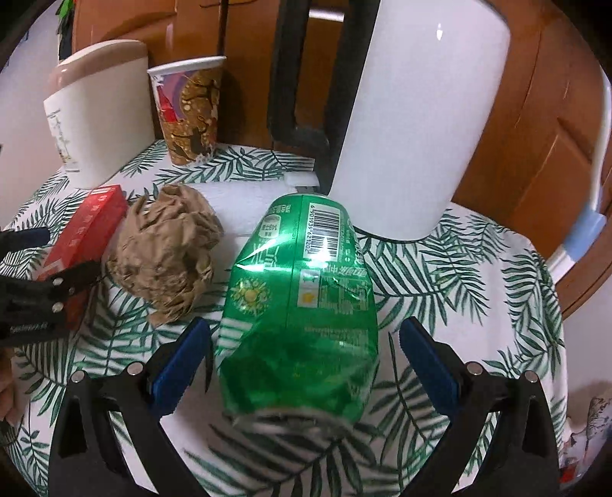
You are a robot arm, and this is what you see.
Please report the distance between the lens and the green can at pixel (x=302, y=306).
The green can at pixel (x=302, y=306) sits about 0.120 m away.

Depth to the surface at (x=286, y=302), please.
I'd say 0.121 m.

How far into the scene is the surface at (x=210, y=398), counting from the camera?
Somewhere near 0.104 m.

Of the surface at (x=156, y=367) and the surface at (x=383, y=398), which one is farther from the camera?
It would be the surface at (x=383, y=398).

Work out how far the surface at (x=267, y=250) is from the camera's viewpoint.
Close to 0.132 m.

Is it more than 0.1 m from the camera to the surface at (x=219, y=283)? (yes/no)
yes

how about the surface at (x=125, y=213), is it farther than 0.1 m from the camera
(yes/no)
yes

